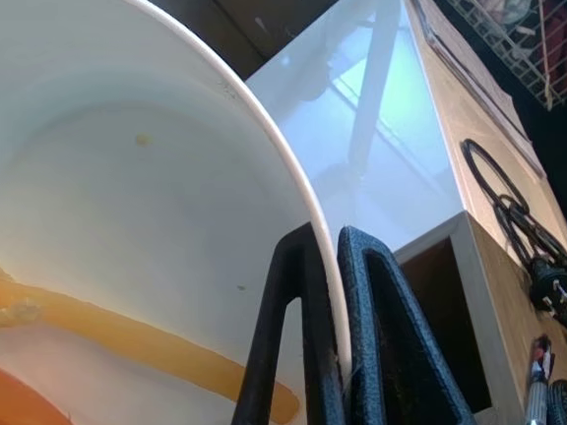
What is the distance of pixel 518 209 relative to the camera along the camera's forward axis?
62.0 centimetres

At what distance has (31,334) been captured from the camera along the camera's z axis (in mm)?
152

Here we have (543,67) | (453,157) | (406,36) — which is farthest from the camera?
(543,67)

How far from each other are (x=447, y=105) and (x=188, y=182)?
0.561 metres

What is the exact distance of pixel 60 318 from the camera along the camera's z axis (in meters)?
0.148

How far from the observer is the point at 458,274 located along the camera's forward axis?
492 millimetres

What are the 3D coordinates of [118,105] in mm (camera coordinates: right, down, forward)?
(-37, -23, 143)

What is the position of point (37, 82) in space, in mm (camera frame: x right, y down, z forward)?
(-53, -28, 140)

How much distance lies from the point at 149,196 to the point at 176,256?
1.5cm

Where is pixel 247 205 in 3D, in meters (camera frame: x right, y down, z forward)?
(-0.008, -0.001, 0.138)

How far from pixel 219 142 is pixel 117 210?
0.112 feet

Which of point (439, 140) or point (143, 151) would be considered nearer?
point (143, 151)

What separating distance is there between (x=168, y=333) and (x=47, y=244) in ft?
0.124

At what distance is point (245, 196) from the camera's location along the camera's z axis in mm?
138

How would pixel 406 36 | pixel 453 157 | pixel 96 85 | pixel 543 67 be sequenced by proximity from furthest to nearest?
pixel 543 67 → pixel 406 36 → pixel 453 157 → pixel 96 85

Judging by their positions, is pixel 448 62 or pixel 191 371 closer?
pixel 191 371

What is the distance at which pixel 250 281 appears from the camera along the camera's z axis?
14.4 cm

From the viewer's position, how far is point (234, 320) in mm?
147

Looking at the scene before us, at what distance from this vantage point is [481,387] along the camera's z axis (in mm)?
432

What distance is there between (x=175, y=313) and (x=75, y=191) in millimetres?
38

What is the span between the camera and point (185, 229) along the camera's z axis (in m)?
0.148

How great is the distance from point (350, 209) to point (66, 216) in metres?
0.528

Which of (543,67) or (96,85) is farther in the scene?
(543,67)
